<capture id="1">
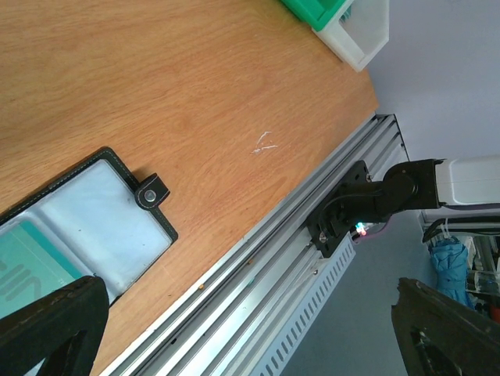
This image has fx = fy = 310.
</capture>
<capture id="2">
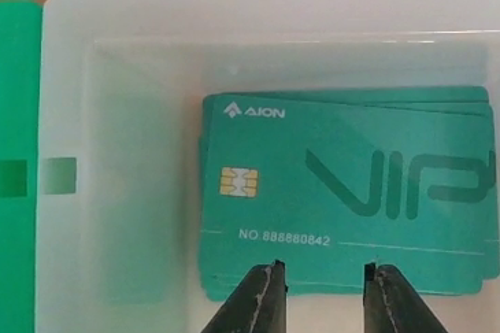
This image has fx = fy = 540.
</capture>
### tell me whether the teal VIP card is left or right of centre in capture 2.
right

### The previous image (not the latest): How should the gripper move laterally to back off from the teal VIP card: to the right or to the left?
right

